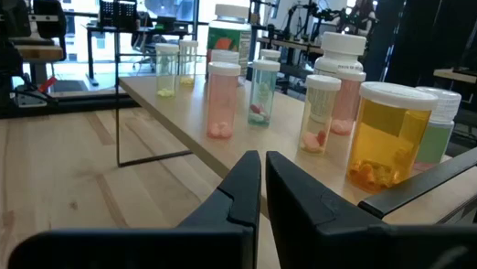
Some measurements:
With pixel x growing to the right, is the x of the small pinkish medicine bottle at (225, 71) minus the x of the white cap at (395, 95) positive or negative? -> negative
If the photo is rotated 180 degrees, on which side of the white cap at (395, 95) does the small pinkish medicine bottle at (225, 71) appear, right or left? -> right
